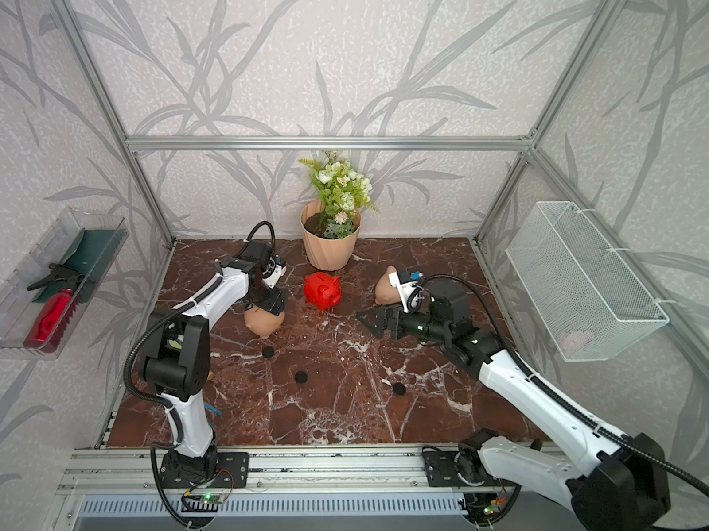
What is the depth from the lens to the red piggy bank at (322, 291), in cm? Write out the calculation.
True size ≈ 11.1 cm
Edges: (303, 291), (340, 291)
Size in pixels = 340 - 303 = 37 px
Focal length ≈ 330 px
Depth = focal length × true size / size in pixels = 330 × 11.1 / 37 = 99.0 cm
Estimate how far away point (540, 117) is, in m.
0.91
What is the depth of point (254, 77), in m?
0.84
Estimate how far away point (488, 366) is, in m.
0.53
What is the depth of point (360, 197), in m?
1.00
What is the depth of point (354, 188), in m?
0.99
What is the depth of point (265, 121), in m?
0.93
